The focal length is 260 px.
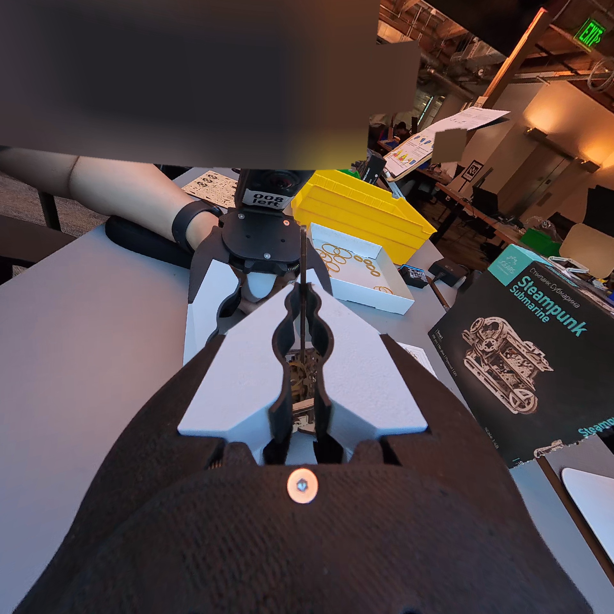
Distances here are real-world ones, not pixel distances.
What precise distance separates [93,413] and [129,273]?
162 millimetres

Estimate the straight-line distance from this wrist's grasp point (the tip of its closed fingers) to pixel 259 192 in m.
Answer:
0.095

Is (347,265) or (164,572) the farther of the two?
(347,265)

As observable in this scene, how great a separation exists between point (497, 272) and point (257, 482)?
38.6 centimetres

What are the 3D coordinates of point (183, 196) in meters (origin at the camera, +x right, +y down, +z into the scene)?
(-0.147, -0.131, 0.305)

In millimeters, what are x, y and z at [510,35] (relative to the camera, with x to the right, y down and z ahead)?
(2948, -3928, 3724)

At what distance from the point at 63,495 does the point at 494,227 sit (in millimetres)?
2530

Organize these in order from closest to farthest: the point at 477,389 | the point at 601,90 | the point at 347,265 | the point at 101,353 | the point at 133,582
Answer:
the point at 133,582 < the point at 101,353 < the point at 477,389 < the point at 347,265 < the point at 601,90

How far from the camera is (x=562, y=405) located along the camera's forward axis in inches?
9.52

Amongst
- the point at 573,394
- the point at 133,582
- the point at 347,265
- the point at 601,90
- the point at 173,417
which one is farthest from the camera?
the point at 601,90

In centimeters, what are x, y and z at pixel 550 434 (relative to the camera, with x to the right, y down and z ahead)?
(23.3, 12.2, 24.7)

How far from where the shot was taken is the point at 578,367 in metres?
0.236

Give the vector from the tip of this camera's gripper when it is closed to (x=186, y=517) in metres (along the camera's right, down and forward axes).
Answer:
(-0.020, 0.051, -0.107)

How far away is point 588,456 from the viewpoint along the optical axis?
0.343m

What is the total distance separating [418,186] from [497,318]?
4465 millimetres

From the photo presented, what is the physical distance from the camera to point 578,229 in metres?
1.625

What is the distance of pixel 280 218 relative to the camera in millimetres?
236

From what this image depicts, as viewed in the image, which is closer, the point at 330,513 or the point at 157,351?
the point at 330,513

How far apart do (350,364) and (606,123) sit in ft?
27.289

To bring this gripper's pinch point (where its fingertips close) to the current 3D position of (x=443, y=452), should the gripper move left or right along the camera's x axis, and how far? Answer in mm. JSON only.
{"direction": "right", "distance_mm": 33}

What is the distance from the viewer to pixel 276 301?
11.5cm

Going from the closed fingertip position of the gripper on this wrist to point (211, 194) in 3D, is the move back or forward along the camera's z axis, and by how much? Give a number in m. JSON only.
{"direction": "forward", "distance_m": 0.356}

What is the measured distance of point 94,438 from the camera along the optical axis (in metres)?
0.172

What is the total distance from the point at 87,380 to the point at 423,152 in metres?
1.290

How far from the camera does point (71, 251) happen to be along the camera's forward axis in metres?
0.281

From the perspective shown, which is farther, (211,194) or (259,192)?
(211,194)

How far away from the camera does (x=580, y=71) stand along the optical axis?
424.8 centimetres
